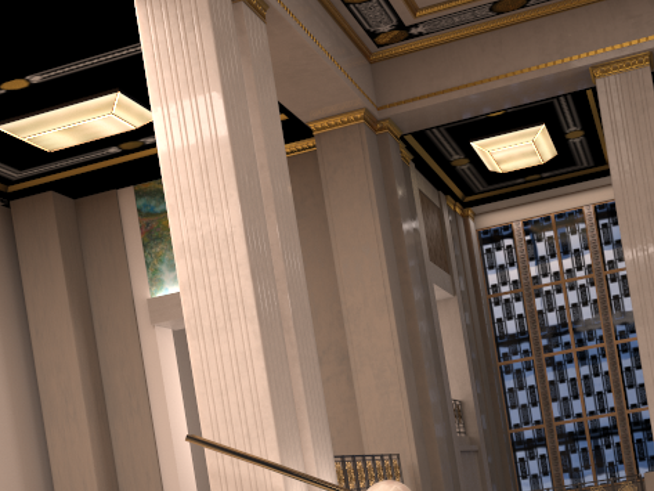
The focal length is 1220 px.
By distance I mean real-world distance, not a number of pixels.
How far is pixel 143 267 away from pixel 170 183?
7.28 m

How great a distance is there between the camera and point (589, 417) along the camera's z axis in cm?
2337

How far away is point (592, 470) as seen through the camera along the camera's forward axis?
76.0 feet

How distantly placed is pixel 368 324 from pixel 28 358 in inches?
209

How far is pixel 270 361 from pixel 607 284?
13989 mm

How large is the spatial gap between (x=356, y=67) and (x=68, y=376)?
5.96m

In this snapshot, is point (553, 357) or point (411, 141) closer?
point (411, 141)

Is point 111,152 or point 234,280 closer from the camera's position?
point 234,280

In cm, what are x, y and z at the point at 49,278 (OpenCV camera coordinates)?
(-407, 48, 1801)

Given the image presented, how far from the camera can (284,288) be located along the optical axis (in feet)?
39.3

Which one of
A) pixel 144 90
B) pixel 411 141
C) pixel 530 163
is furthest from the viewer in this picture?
pixel 530 163

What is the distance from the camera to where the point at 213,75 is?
11.4 m

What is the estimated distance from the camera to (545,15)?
56.0 ft

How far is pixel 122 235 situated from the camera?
18.5m

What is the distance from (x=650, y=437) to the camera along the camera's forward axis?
2299 cm

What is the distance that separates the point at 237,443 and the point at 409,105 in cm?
779

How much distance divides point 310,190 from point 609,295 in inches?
325

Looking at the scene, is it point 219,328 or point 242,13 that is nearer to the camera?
point 219,328

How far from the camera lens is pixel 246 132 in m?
11.8

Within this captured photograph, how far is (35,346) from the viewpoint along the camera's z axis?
1792 cm

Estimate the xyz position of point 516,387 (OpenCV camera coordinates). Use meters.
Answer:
(3.71, 2.76, 23.85)

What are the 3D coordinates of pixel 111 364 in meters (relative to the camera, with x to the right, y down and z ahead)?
(-3.25, 1.76, 18.30)

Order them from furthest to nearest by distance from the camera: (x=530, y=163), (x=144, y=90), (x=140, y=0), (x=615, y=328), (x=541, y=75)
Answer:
1. (x=615, y=328)
2. (x=530, y=163)
3. (x=541, y=75)
4. (x=144, y=90)
5. (x=140, y=0)
